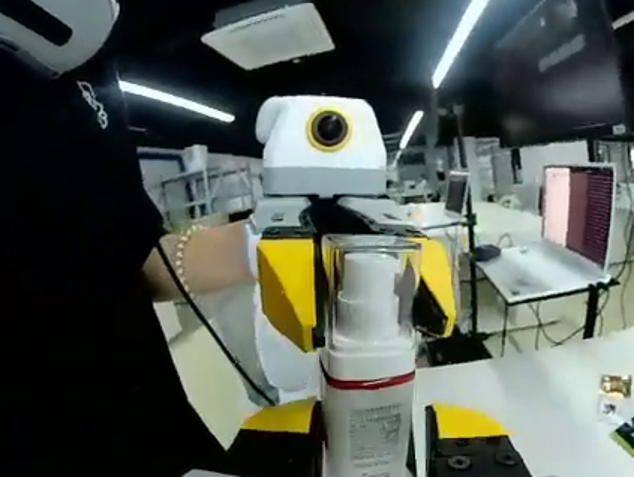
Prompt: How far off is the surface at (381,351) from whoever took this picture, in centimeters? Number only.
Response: 8.4

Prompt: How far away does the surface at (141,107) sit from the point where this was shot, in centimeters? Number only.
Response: 402.3

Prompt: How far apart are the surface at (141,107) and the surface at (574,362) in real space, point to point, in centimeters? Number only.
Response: 533.9

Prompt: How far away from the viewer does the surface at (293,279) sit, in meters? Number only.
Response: 0.097

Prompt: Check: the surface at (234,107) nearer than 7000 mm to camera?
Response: yes

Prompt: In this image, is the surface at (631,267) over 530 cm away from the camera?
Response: no

